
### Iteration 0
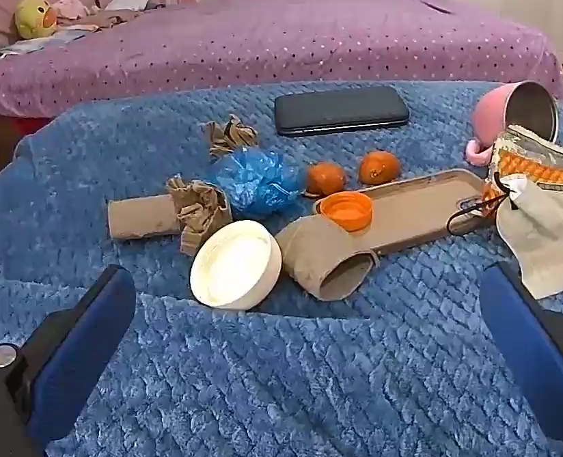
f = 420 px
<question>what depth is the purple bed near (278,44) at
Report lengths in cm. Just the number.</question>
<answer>106.7</answer>
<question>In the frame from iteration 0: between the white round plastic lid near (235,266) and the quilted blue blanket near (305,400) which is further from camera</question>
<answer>white round plastic lid</answer>

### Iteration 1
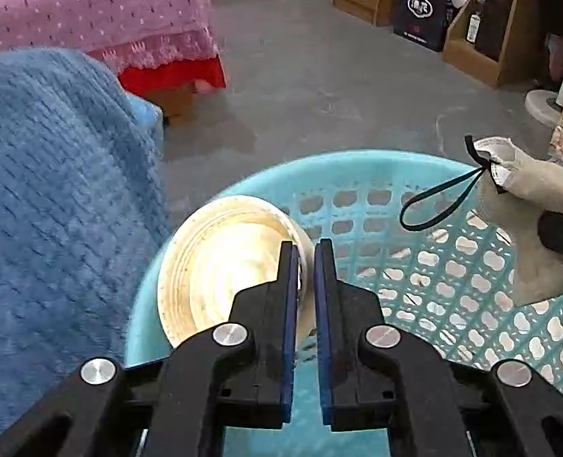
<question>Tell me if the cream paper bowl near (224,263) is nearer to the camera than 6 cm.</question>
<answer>No</answer>
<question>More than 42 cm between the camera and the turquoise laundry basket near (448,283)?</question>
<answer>No</answer>
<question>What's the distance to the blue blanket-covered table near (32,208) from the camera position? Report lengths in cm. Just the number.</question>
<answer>21.7</answer>

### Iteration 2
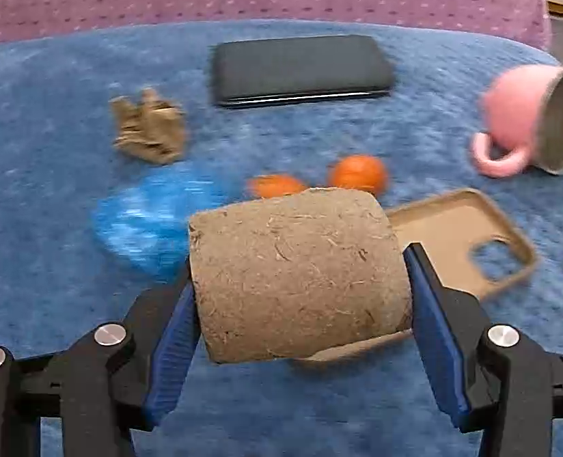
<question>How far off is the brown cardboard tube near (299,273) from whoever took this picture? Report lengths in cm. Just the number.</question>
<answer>10.4</answer>
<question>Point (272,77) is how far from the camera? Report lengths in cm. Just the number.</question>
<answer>33.2</answer>
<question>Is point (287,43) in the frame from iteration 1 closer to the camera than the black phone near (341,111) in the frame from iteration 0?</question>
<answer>No</answer>
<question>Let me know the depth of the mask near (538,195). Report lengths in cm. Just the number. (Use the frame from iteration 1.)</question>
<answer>16.8</answer>
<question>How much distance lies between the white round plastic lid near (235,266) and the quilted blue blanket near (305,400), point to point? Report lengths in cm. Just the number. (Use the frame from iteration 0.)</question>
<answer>9.5</answer>
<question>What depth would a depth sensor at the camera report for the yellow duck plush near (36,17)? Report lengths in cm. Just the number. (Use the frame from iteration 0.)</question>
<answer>155.3</answer>
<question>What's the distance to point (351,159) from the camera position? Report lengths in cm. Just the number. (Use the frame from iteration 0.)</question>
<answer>41.3</answer>
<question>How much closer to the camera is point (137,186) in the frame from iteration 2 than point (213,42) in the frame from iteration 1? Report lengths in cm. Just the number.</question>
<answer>75.8</answer>
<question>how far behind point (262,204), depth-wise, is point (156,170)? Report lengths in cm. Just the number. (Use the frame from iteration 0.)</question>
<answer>10.1</answer>
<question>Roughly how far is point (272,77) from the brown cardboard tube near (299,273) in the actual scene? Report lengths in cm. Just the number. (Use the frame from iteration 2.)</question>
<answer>26.5</answer>
